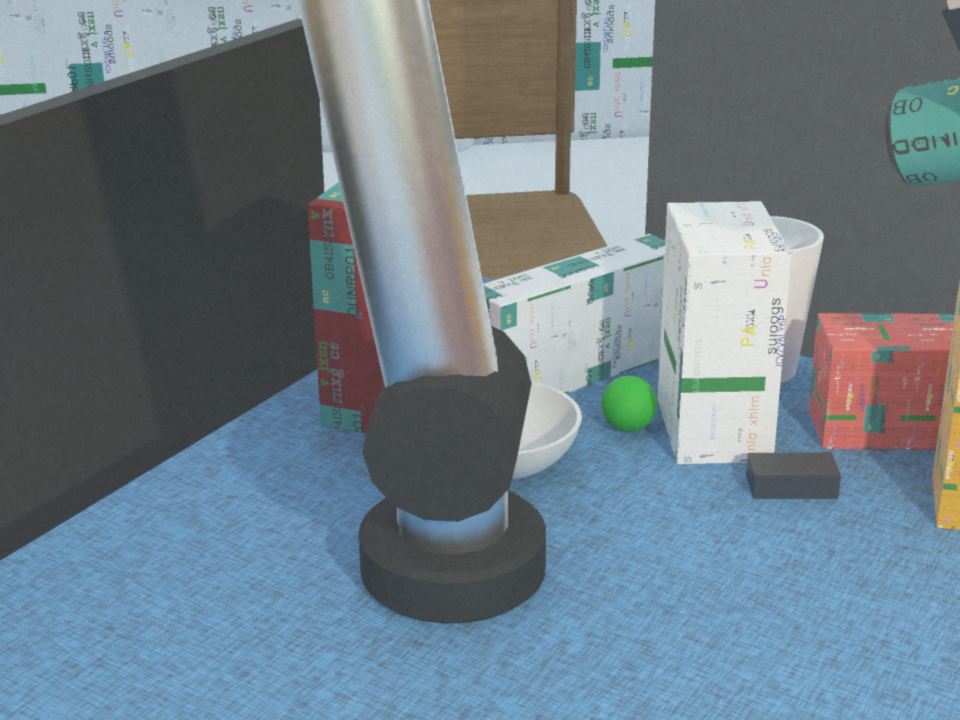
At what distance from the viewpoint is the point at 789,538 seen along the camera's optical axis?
3.223 ft

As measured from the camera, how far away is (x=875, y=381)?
1061 mm

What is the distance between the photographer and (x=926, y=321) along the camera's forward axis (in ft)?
3.58

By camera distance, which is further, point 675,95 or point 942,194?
point 675,95

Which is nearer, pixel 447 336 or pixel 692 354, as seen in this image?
pixel 447 336

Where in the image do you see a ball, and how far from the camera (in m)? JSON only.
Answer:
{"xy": [629, 403], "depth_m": 1.087}

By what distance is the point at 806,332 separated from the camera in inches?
63.93

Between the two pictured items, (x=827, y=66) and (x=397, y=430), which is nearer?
(x=397, y=430)

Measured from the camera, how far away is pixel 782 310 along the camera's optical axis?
1.02 metres

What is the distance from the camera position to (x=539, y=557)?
918mm

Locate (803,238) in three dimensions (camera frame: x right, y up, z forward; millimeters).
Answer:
(245, 92, 1173)

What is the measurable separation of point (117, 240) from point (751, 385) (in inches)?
20.50

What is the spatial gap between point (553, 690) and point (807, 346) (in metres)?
0.86

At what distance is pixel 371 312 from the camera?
33.90 inches

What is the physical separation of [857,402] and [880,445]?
0.128ft

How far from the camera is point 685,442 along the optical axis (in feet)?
3.48

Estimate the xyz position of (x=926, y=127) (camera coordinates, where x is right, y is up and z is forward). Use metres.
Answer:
(0.229, 0.119, 0.793)

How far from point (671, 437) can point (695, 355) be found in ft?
0.27
